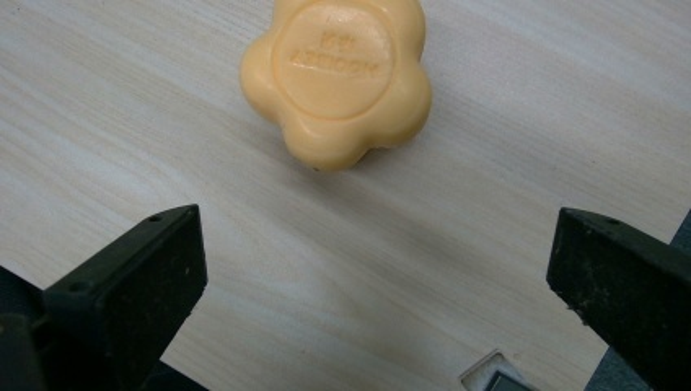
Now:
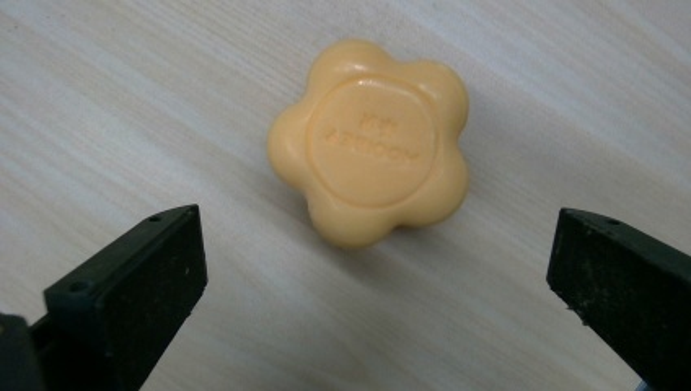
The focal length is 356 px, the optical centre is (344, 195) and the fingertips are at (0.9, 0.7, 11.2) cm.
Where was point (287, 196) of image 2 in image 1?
[269, 139]
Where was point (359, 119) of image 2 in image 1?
[320, 38]
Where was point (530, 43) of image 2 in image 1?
out of view
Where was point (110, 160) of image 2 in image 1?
[106, 122]
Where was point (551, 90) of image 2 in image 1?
[515, 15]
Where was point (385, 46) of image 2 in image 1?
out of view
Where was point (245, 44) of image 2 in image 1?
[222, 3]
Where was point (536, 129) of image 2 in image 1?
[505, 54]
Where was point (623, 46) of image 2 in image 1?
out of view
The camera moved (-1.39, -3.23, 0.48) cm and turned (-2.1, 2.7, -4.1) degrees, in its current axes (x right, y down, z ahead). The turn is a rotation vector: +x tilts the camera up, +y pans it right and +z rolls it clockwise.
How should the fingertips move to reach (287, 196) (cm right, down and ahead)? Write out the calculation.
Match in image 1: (269, 139)
Lens distortion: small
Corrected for the turn = (269, 139) rotated by (2.1, -2.7, 4.1) degrees = (255, 119)
Disparity in y = 119 - 196 = -77 px
Pixels from centre = 119 - 195 = -76 px
Depth = (focal length * move down - pixels from centre * move ahead) / disparity = (356 * (-3.23) - (-76) * 0.48) / (-77) = (-1149.88 - (-36.48)) / (-77) = -1113.4 / (-77) = 14.5 cm
Right of the camera = (x - centre x) * depth / focal length = (287 - 344) * 14.5 / 356 = -2.3 cm
Down from the camera = (y - centre y) * depth / focal length = (196 - 195) * 14.5 / 356 = 0.0 cm
From the fingertips = (right, down, depth) - fingertips = (-2.3, 0.0, 14.5) - (0.9, 0.7, 11.2) = (-3.2, -0.7, 3.3) cm
Between the fingers? no
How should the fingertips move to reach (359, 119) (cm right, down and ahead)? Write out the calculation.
Match in image 1: (320, 38)
Lens distortion: small
Corrected for the turn = (320, 38) rotated by (2.1, -2.7, 4.1) degrees = (315, 20)
Disparity in y = 20 - 119 = -99 px
Pixels from centre = 20 - 195 = -175 px
Depth = (focal length * move down - pixels from centre * move ahead) / disparity = (356 * (-3.23) - (-175) * 0.48) / (-99) = (-1149.88 - (-84)) / (-99) = -1065.88 / (-99) = 10.8 cm
Right of the camera = (x - centre x) * depth / focal length = (359 - 344) * 10.8 / 356 = 0.5 cm
Down from the camera = (y - centre y) * depth / focal length = (119 - 195) * 10.8 / 356 = -2.3 cm
From the fingertips = (right, down, depth) - fingertips = (0.5, -2.3, 10.8) - (0.9, 0.7, 11.2) = (-0.4, -3.0, -0.4) cm
Between the fingers? no
